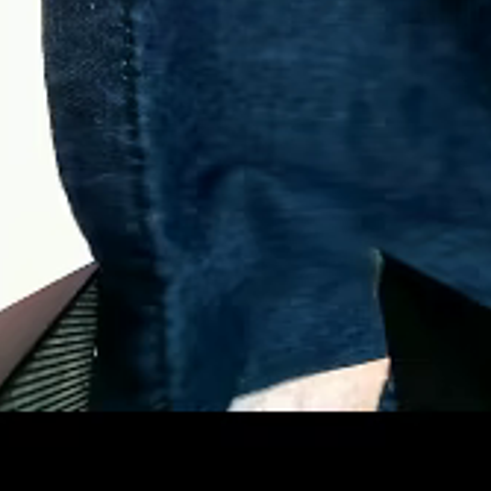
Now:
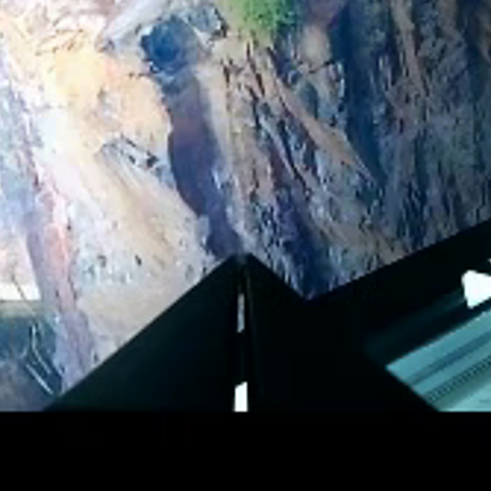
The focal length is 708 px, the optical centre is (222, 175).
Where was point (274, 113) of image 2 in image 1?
out of view
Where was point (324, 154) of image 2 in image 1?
out of view
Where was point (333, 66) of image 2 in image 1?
out of view
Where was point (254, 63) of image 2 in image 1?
out of view
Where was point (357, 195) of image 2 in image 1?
out of view
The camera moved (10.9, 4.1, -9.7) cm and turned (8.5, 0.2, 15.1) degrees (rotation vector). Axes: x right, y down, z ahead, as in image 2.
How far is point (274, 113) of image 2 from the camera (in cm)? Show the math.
Same point in image 1: out of view, so can't triangulate
Estimated depth ≈ 36.5 cm
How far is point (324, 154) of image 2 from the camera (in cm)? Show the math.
Same point in image 1: out of view, so can't triangulate
Estimated depth ≈ 38.5 cm
